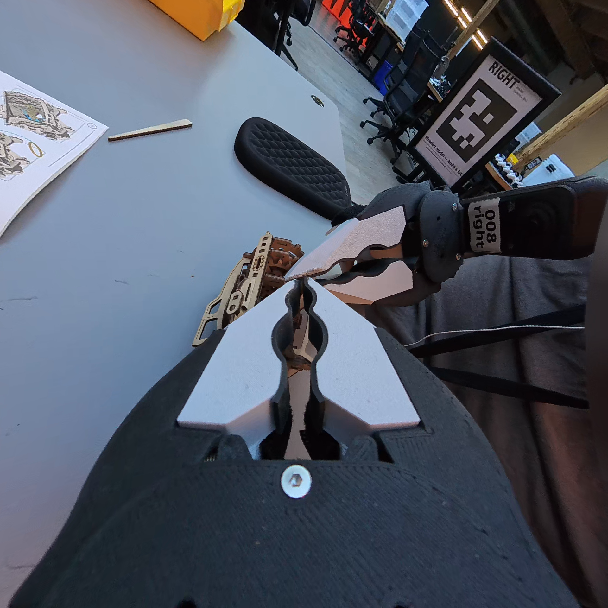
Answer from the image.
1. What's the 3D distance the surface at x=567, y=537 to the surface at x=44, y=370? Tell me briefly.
The real-world distance between the surface at x=567, y=537 and the surface at x=44, y=370 is approximately 36.6cm.
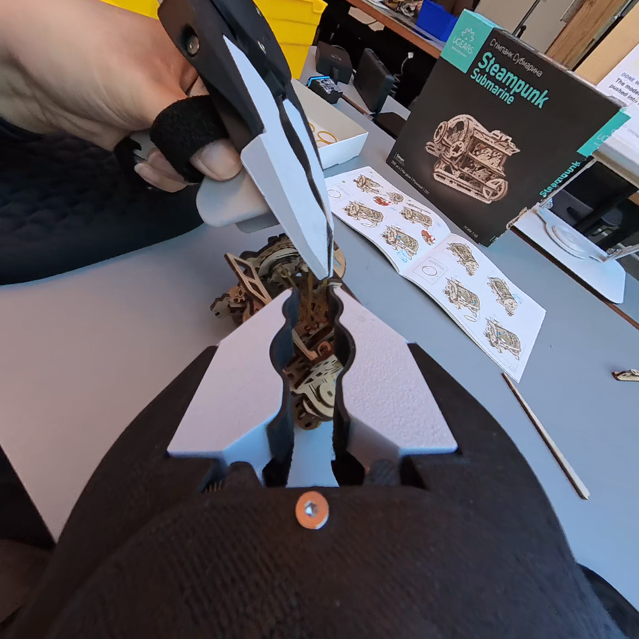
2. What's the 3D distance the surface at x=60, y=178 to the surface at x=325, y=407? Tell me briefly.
The real-world distance between the surface at x=60, y=178 and the surface at x=325, y=407 is approximately 24.4cm.
